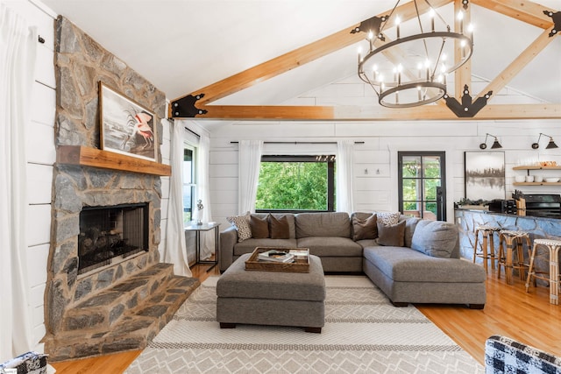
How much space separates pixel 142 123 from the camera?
304cm

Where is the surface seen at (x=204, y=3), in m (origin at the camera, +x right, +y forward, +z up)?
(-0.66, 2.43, 1.60)

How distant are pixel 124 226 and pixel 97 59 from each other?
1.63m

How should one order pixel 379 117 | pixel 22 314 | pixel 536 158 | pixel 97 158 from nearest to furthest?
pixel 22 314 → pixel 97 158 → pixel 379 117 → pixel 536 158

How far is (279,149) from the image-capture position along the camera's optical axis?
552 cm

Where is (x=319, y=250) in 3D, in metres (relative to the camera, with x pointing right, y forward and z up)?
(0.55, 3.96, -0.91)

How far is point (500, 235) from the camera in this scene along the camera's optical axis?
3.74 meters

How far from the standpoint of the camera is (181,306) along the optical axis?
9.34 feet

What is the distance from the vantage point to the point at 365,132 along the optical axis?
5484 mm

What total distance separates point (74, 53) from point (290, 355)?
9.08 ft

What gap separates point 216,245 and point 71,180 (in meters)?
2.75

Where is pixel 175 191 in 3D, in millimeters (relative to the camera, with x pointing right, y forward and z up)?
(-1432, 3818, -60)

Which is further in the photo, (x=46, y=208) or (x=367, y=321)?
(x=367, y=321)

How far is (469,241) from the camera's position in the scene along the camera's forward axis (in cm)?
479

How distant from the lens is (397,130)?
5.48m

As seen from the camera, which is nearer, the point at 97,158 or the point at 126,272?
the point at 97,158

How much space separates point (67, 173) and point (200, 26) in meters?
1.76

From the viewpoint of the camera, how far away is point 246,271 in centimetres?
254

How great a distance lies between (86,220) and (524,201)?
22.2ft

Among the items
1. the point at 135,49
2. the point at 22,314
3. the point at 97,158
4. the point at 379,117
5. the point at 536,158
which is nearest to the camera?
the point at 22,314

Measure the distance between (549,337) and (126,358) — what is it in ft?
10.7

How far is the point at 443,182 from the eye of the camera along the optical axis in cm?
546

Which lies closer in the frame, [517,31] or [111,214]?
[111,214]
